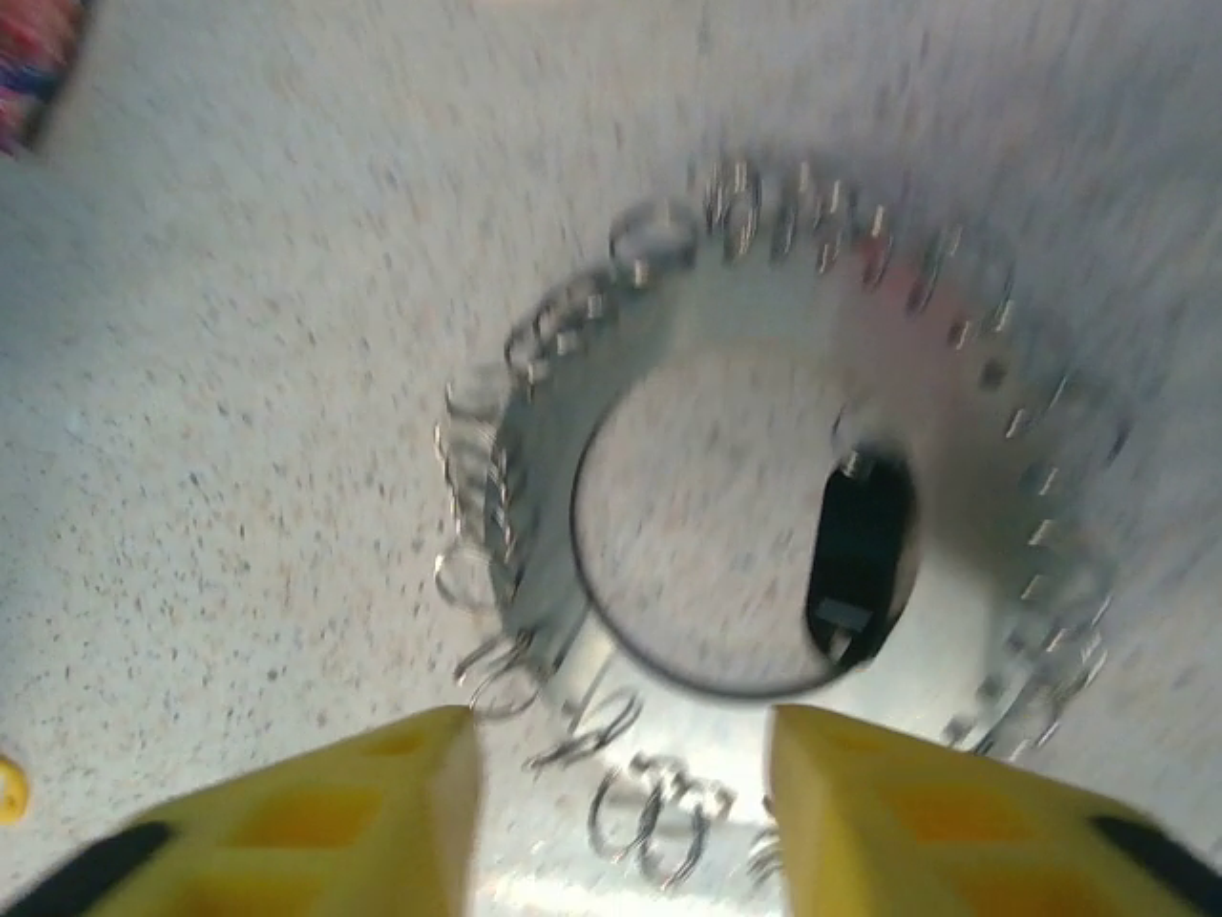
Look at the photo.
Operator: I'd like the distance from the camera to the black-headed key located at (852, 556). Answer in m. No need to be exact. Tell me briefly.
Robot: Measured from the camera, the black-headed key located at (852, 556) is 0.17 metres away.
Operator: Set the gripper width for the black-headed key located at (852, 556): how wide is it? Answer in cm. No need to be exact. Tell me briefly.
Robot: The span of the black-headed key located at (852, 556) from edge to edge is 2 centimetres.
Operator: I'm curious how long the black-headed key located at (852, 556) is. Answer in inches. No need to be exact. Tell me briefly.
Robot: The longest measurement of the black-headed key located at (852, 556) is around 2 inches.
